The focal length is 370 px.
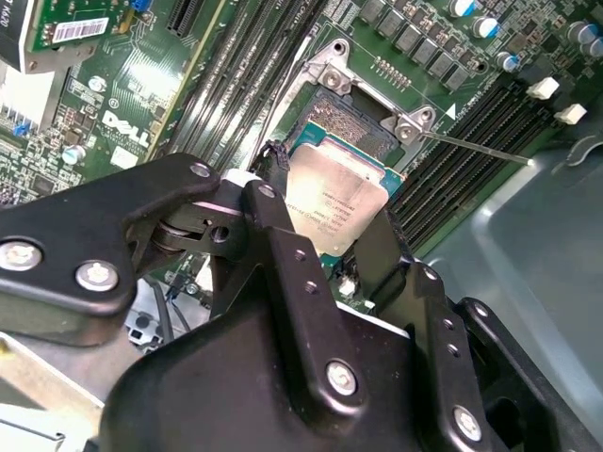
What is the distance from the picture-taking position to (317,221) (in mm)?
158

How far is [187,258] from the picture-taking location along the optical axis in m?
0.250

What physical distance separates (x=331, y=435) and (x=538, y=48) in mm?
196

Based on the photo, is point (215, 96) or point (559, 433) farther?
point (215, 96)

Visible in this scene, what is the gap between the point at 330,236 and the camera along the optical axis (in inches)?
6.41

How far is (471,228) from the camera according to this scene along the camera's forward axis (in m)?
0.219

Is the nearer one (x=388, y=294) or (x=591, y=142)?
(x=388, y=294)

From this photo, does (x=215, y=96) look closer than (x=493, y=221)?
Yes

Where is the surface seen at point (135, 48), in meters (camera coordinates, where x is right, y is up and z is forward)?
(-0.081, 0.086, 0.181)

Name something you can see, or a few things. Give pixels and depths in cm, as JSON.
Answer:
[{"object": "cpu", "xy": [337, 193], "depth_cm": 15.2}, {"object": "open socket", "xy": [353, 121], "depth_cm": 19.3}]

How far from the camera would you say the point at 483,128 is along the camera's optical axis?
190 millimetres

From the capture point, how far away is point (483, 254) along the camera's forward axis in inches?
7.94

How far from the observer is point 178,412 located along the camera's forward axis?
0.052 m

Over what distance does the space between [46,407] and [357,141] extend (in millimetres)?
172

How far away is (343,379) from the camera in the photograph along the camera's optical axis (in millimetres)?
63

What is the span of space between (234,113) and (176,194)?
0.112m

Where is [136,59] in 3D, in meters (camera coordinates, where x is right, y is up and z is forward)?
(-0.082, 0.081, 0.184)

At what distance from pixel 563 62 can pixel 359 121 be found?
0.327 ft
